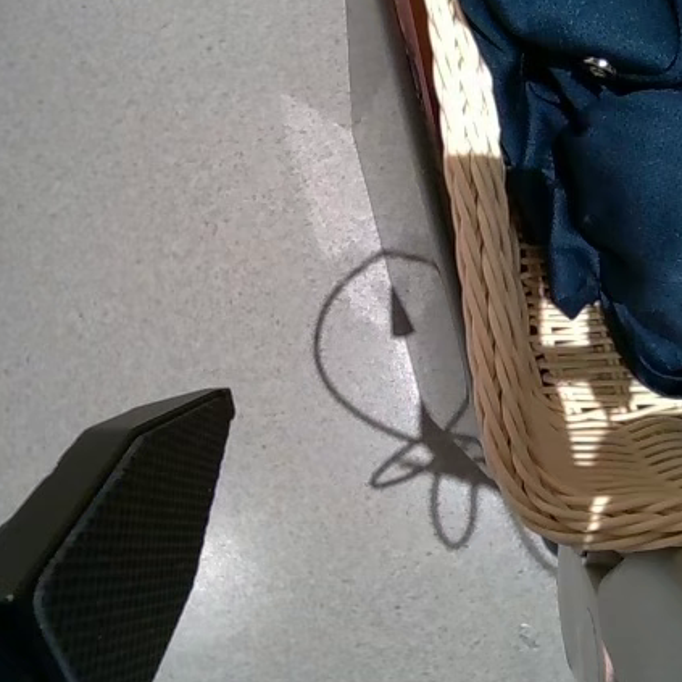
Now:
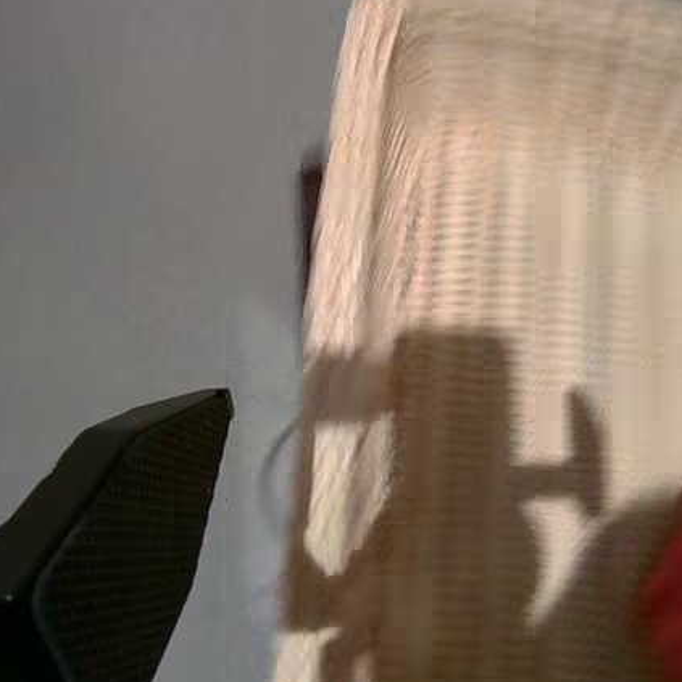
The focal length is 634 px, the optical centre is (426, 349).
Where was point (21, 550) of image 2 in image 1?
on the gripper
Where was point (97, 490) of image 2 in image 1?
on the gripper
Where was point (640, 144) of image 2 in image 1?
out of view
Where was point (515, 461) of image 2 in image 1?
hidden
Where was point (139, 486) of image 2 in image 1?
on the gripper
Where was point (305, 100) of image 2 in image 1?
out of view
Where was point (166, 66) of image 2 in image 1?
out of view
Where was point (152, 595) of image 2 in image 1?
on the gripper
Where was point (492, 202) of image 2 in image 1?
out of view
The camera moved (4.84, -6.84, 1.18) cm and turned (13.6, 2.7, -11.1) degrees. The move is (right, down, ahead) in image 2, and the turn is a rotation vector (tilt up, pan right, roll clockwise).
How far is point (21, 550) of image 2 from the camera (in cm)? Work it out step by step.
In image 1: it moves with the camera, so can't triangulate
Estimated depth ≈ 6.5 cm
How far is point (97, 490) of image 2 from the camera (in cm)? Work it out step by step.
In image 1: it moves with the camera, so can't triangulate
Estimated depth ≈ 7.4 cm
